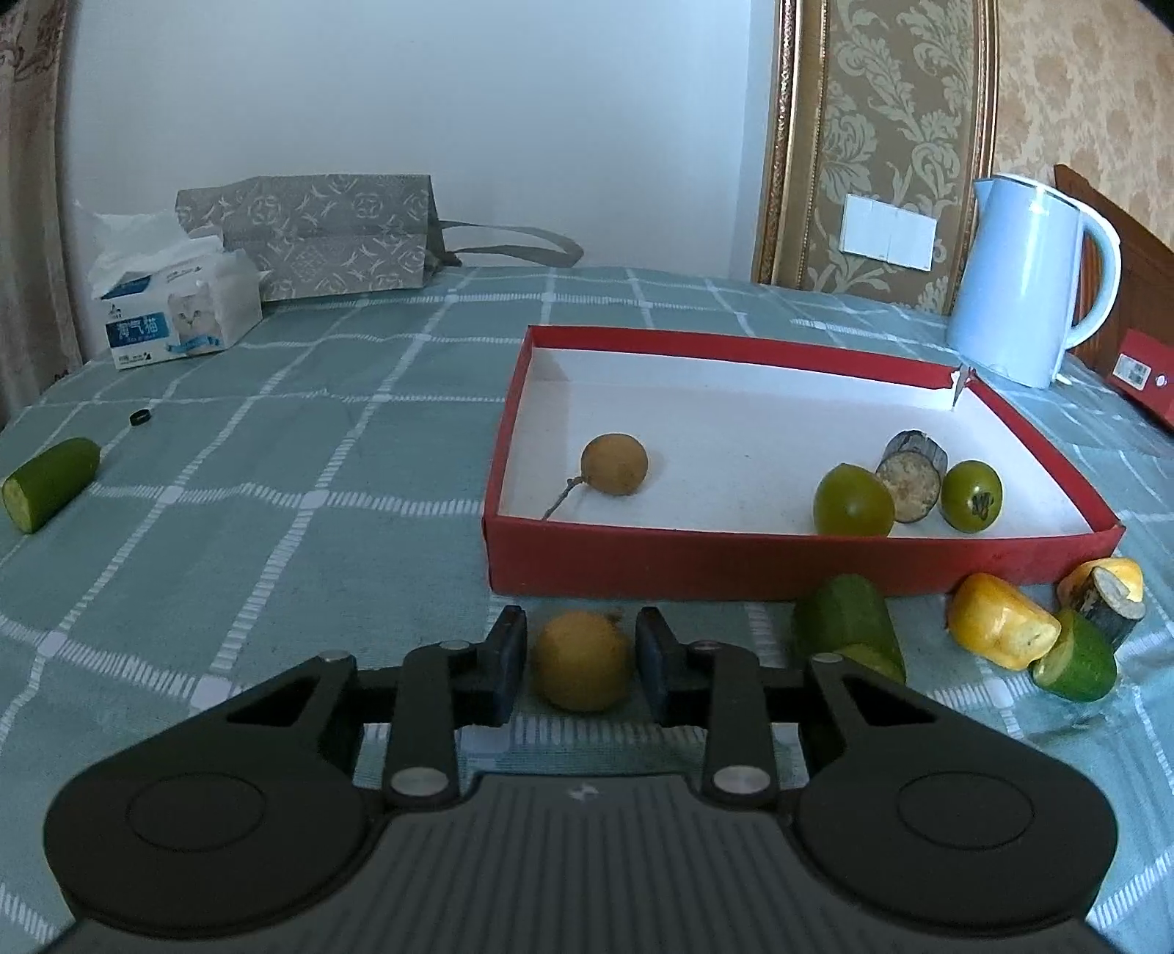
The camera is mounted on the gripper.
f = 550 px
Filling the blank in 'the tissue pack is to the ___ of the brown round fruit at <613, 465>', which word makes it true, right or left? Answer: left
To grab the tissue pack from the side while staying clear of the brown round fruit at <613, 465>, approach from its right or left side, camera's view? Answer: left
Towing the tissue pack and the brown round fruit at <613, 465> away from the lens together, is the tissue pack the trailing one? Answer: no
Taking the top-left corner as the origin, which would have the minimum y pixel coordinate, the tissue pack or the brown round fruit at <613, 465>? Answer: the tissue pack
Advising a photographer using on-camera flash on two matching objects: which risks being underexposed, the brown round fruit at <613, 465> or the pale blue kettle? Answer: the pale blue kettle
Should the camera swing right or left to carry the red box at <805, 409> away from the centre of the view? Answer: left
